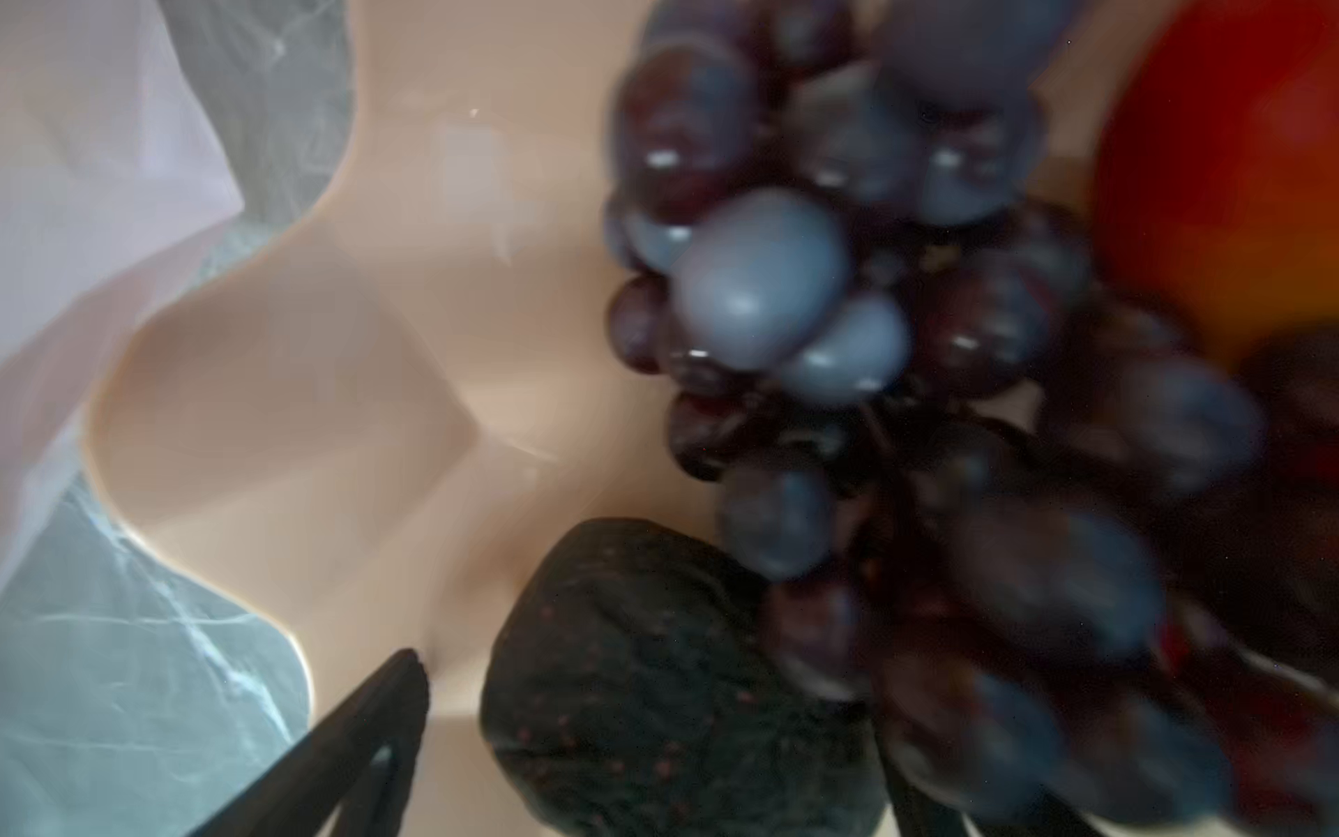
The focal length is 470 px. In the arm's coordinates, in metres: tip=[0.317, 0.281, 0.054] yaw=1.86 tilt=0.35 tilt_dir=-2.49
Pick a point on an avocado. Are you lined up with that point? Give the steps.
Avocado: at (653, 688)
Where the gripper would land: (658, 676)
Error right in the picture ≈ 0.002 m
Error up in the picture ≈ 0.014 m, ignoring height (the point only appears below the landing spot because of the viewpoint)
Picture right, in the arm's axes = (cos(yaw), sin(yaw)) = (cos(1.86), sin(1.86)) = (-0.285, 0.958)
Picture up, in the arm's axes = (-sin(yaw), cos(yaw)) = (-0.958, -0.285)
Move = error right · picture right + error up · picture up = 0.002 · (-0.285, 0.958) + 0.014 · (-0.958, -0.285) = (-0.014, -0.002) m
New position = tip + move = (0.317, 0.281) + (-0.014, -0.002) = (0.303, 0.279) m
Distance to move = √((-0.014)² + (-0.002)²) = 0.014 m
Lined up (within 0.02 m)? 0.014 < 0.02, so yes
